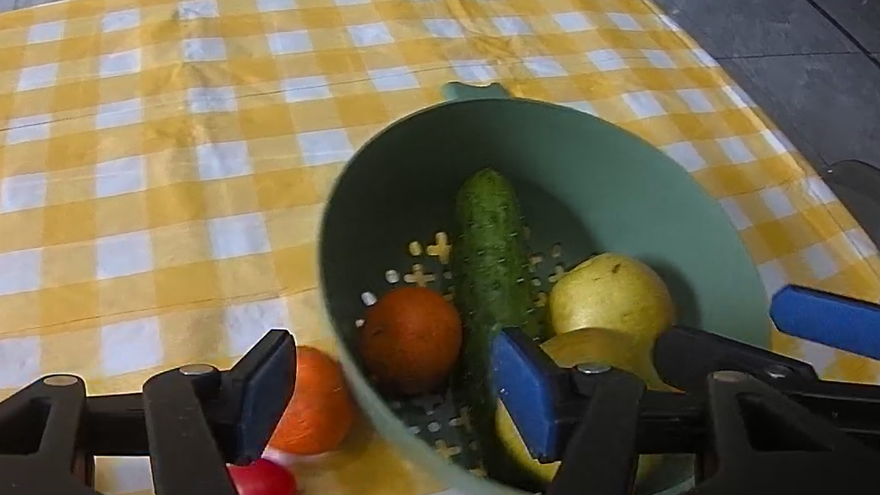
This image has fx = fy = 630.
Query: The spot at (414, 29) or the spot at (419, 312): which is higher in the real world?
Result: It's the spot at (419, 312).
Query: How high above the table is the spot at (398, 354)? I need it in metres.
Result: It's 0.03 meters up.
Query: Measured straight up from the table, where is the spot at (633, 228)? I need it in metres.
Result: Its height is 0.04 meters.
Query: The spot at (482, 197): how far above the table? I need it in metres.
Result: It's 0.05 meters up.
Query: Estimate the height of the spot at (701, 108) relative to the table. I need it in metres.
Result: It's 0.00 meters up.
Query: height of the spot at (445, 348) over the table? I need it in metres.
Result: It's 0.03 meters up.
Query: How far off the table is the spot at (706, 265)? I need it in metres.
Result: It's 0.06 meters up.
